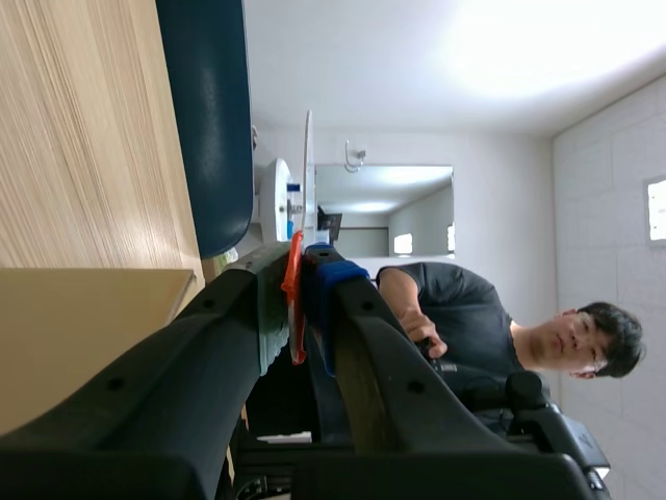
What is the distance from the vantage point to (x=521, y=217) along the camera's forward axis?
2.772m

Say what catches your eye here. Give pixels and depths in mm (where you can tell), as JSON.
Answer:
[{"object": "person", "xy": [468, 324], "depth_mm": 1082}, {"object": "cardboard box", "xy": [84, 333], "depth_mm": 159}, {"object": "white disc", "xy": [309, 168]}]

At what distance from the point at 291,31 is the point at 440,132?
1.435 m

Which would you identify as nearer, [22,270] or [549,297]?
[22,270]

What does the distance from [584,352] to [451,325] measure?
1.044 feet

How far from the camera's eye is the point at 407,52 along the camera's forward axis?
70.49 inches

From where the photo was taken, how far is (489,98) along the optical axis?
2228 millimetres

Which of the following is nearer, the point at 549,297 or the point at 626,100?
the point at 626,100

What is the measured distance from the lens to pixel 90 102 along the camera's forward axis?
290 mm

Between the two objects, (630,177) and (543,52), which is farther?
(630,177)

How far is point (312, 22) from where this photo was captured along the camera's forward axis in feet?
5.197

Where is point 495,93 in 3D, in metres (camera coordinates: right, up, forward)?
(0.840, 0.827, 2.167)

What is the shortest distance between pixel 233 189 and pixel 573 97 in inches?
89.04

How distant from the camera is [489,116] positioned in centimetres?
248.0

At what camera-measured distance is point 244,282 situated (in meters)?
0.093

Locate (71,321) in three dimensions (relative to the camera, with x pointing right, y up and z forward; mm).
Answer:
(-109, -30, 164)

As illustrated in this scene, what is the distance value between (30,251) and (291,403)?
0.968m

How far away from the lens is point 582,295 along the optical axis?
98.50 inches
